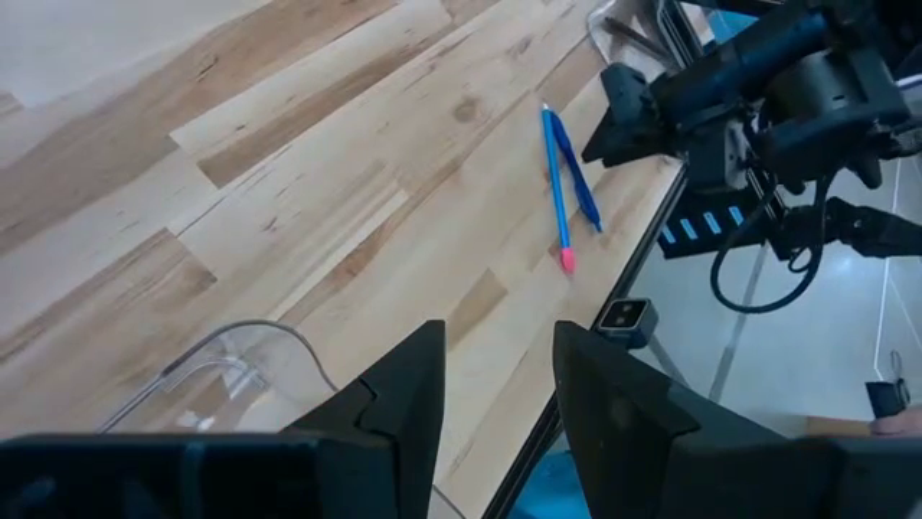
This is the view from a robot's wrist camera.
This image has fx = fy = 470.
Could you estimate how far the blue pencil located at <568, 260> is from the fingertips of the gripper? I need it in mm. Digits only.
384
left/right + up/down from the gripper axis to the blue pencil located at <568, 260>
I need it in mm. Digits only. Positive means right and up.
(95, -105)
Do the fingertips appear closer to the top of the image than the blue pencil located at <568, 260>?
no
